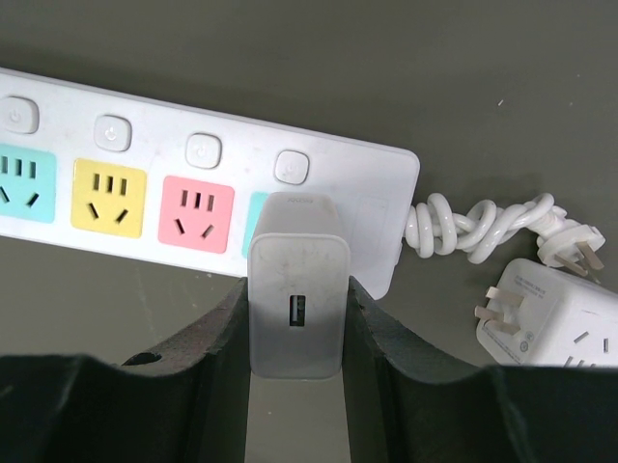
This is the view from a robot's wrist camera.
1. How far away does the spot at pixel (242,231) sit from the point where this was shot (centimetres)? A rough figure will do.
approximately 18 cm
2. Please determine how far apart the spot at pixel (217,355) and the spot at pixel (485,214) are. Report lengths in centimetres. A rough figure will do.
approximately 16 cm
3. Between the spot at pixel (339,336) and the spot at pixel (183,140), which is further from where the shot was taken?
the spot at pixel (183,140)
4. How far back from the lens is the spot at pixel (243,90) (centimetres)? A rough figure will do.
approximately 20 cm
